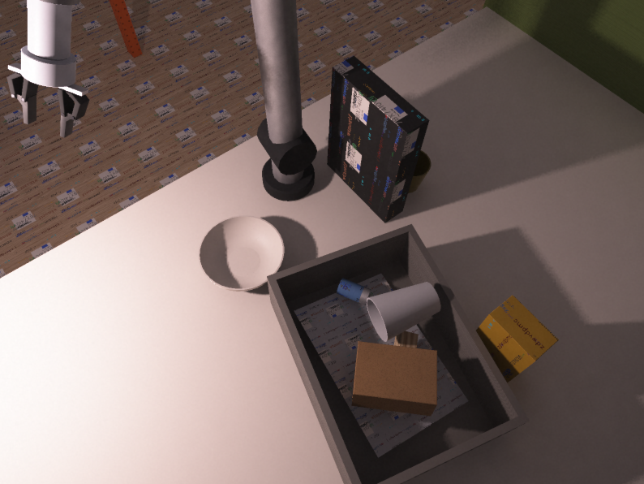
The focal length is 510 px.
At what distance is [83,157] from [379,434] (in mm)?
1925

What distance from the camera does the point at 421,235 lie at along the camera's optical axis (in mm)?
1123

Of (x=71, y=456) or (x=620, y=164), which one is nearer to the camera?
(x=71, y=456)

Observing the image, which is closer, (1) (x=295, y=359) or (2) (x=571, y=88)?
(1) (x=295, y=359)

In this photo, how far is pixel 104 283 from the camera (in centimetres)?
104.5

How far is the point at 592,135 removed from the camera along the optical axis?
4.215 ft

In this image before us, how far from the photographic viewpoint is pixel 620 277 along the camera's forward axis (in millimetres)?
1083

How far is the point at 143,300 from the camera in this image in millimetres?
1029

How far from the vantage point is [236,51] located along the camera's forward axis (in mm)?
2622

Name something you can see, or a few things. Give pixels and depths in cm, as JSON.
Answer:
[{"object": "battery", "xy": [354, 291], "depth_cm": 98.3}, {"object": "box", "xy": [395, 378], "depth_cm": 82.6}]

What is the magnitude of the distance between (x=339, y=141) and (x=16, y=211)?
1.639 m

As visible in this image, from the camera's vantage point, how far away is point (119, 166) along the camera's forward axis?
2.231 m

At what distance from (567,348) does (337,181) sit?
1.963ft

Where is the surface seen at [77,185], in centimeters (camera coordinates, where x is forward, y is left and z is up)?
(217.5, 104.2, 24.0)

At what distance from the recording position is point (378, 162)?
3.336ft

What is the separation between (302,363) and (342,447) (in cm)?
14.5

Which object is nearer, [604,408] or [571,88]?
[604,408]

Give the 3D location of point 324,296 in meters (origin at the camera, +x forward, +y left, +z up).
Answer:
(1.040, -0.006, -0.112)
